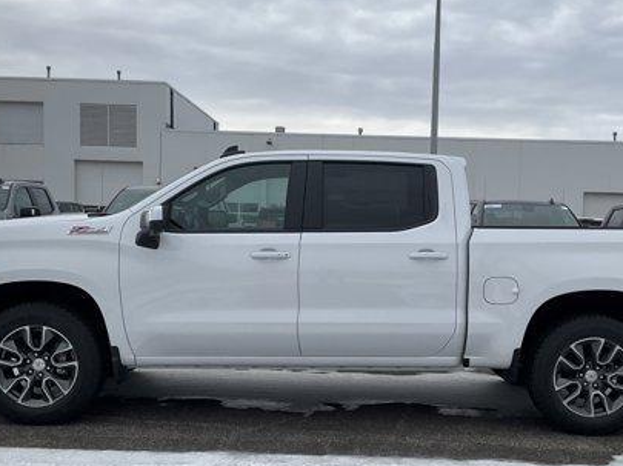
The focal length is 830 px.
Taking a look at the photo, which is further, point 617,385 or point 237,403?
point 237,403

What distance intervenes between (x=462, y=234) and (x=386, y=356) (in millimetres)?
1007

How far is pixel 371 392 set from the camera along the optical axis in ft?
23.7

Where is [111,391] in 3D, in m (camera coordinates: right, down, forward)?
(-1.73, 1.37, 7.18)

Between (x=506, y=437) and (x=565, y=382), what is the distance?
0.57 metres

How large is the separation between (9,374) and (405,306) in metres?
2.84

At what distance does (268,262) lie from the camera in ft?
18.9

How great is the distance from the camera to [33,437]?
18.8 feet

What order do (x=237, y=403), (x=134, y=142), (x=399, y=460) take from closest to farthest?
(x=399, y=460) → (x=237, y=403) → (x=134, y=142)

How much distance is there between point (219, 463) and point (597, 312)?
9.50 ft

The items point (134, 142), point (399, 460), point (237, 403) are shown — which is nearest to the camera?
point (399, 460)

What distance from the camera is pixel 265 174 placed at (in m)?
6.01

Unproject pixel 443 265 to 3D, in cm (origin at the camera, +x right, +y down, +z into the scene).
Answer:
(92, 22, 572)

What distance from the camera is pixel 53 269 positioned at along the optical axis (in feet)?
19.2

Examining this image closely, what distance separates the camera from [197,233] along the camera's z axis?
5.87m

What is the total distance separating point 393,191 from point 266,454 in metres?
2.05

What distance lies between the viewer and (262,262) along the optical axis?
5.77 metres

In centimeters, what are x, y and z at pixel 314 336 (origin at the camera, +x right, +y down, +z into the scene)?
(2, 72, 576)

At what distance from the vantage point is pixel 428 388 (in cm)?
744

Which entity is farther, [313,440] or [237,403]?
[237,403]

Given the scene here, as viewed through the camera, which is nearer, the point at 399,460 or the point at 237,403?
the point at 399,460

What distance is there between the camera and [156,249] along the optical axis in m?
5.82

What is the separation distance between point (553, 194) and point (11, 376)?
1271 inches
